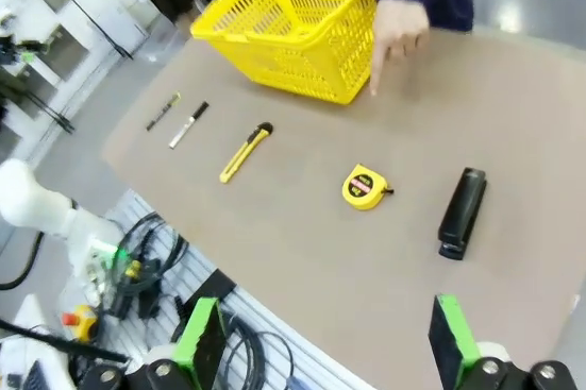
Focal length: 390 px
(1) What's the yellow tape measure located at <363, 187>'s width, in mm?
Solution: 63 millimetres
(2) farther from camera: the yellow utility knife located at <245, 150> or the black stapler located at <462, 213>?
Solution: the yellow utility knife
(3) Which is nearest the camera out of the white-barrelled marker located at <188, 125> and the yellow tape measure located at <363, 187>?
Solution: the yellow tape measure
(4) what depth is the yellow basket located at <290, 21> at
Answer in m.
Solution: 0.852 metres
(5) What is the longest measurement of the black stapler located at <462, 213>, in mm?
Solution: 120 millimetres
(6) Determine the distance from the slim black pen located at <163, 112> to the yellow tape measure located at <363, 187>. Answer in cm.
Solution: 66.3 centimetres
